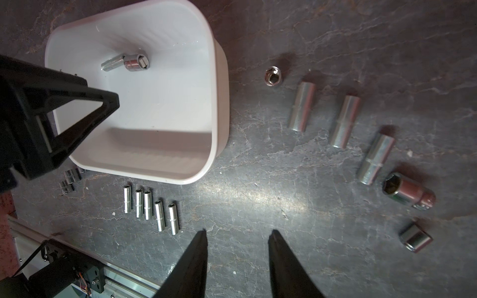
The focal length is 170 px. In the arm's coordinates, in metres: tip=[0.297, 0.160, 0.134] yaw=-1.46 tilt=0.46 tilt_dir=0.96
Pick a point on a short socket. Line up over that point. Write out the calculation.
Short socket: at (401, 188)
Spot straight below the gripper: (271, 173)
Error right in the picture ~ 0.118 m
Error up in the picture ~ 0.007 m (as if seen from straight overhead; perspective puts the point's pixel below the landing spot)
Picture right, in the arm's axes = (cos(yaw), sin(yaw)) = (cos(-1.46), sin(-1.46)) = (0.111, -0.994)
Picture up, in the arm's axes = (-sin(yaw), cos(yaw)) = (0.994, 0.111)
Move = error right * picture right + error up * picture up = 0.118 * (0.111, -0.994) + 0.007 * (0.994, 0.111) = (0.020, -0.117) m
New position = tip + move = (0.297, 0.160) + (0.020, -0.117) = (0.317, 0.043) m
Length of the move = sqrt(0.020**2 + (-0.117)**2) = 0.119 m
Lined up already (within 0.02 m)? 0.119 >= 0.02, so no
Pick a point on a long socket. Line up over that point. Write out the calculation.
Long socket: at (173, 210)
Spot straight below the gripper: (271, 173)
Error right in the picture ~ -0.150 m
Error up in the picture ~ -0.072 m
Picture right, in the arm's axes = (cos(yaw), sin(yaw)) = (cos(-1.46), sin(-1.46)) = (0.111, -0.994)
Picture up, in the arm's axes = (-sin(yaw), cos(yaw)) = (0.994, 0.111)
Move = error right * picture right + error up * picture up = -0.150 * (0.111, -0.994) + (-0.072) * (0.994, 0.111) = (-0.088, 0.141) m
New position = tip + move = (0.297, 0.160) + (-0.088, 0.141) = (0.209, 0.301) m
Length of the move = sqrt((-0.088)**2 + 0.141**2) = 0.166 m
Lined up already (within 0.02 m)? 0.166 >= 0.02, so no
